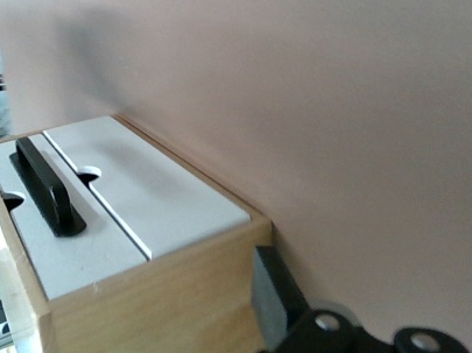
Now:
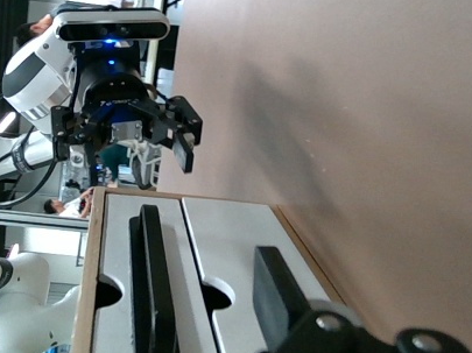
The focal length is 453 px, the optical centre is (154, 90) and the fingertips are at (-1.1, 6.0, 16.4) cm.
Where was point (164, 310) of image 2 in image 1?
[57, 184]
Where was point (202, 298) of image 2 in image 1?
[79, 180]
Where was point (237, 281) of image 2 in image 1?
[100, 163]
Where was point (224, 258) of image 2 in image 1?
[87, 153]
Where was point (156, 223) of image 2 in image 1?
[32, 146]
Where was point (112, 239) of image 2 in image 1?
[1, 172]
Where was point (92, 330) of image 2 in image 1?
[12, 221]
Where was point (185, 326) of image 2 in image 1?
[74, 196]
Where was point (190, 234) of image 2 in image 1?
[58, 149]
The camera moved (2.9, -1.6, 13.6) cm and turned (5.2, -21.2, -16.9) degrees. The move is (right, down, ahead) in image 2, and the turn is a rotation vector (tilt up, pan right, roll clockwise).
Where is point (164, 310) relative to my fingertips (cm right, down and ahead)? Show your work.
In image 1: (57, 184)
Lens distortion: small
Corrected for the turn = (57, 184) rotated by (-5.2, 21.2, 16.9) degrees = (195, 217)
Disparity in y = 217 - 310 = -93 px
Pixels from centre = 217 - 90 = 127 px
Depth = (focal length * move down - pixels from centre * move ahead) / disparity = (453 * (-1.6) - 127 * 13.6) / (-93) = (-724.8 - 1727.2) / (-93) = -2452 / (-93) = 26.4 cm
Right of the camera = (x - centre x) * depth / focal length = (164 - 154) * 26.4 / 453 = 0.6 cm
Down from the camera = (y - centre y) * depth / focal length = (310 - 90) * 26.4 / 453 = 12.8 cm
From the fingertips = (right, down, depth) - fingertips = (0.6, 12.8, 26.4) - (-1.1, 6.0, 16.4) = (1.7, 6.8, 10.0) cm
Would the fingertips close on that exact spot? no
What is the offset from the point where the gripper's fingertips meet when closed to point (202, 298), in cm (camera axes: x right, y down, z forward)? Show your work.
In image 1: (79, 180)
Lens distortion: small
Corrected for the turn = (79, 180) rotated by (-5.2, 21.2, 16.9) degrees = (217, 222)
Disparity in y = 222 - 298 = -76 px
Pixels from centre = 222 - 90 = 132 px
Depth = (focal length * move down - pixels from centre * move ahead) / disparity = (453 * (-1.6) - 132 * 13.6) / (-76) = (-724.8 - 1795.2) / (-76) = -2520 / (-76) = 33.2 cm
Right of the camera ≈ 3.5 cm
Down from the camera ≈ 15.4 cm
From the fingertips = (right, down, depth) - fingertips = (3.5, 15.4, 33.2) - (-1.1, 6.0, 16.4) = (4.6, 9.4, 16.8) cm
Would the fingertips close on that exact spot? no
